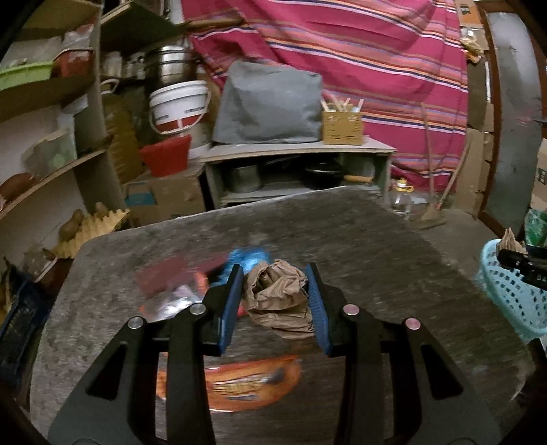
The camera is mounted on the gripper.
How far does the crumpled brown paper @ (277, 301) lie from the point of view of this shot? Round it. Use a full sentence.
The distance from the camera to the crumpled brown paper @ (277, 301) is 12 cm.
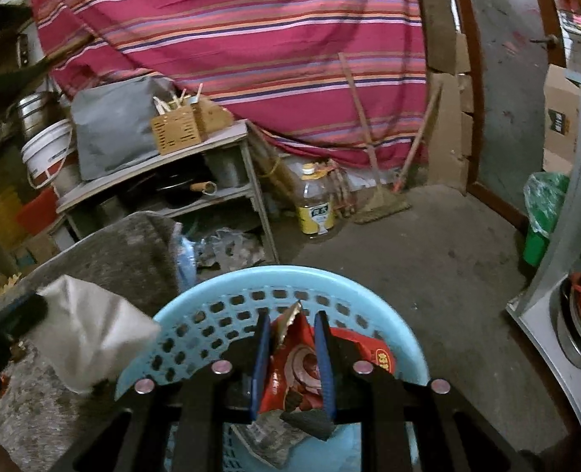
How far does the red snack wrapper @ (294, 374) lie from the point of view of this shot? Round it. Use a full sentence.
The distance from the camera to the red snack wrapper @ (294, 374) is 11 cm.
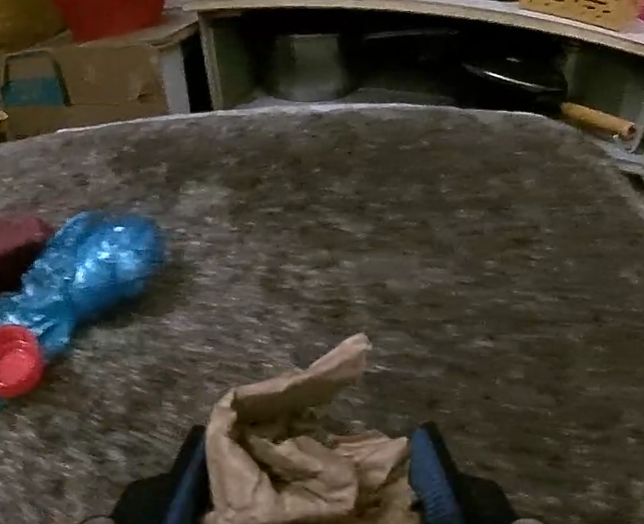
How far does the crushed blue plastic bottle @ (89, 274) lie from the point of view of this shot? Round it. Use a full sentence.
The distance from the camera to the crushed blue plastic bottle @ (89, 274) is 20 cm.
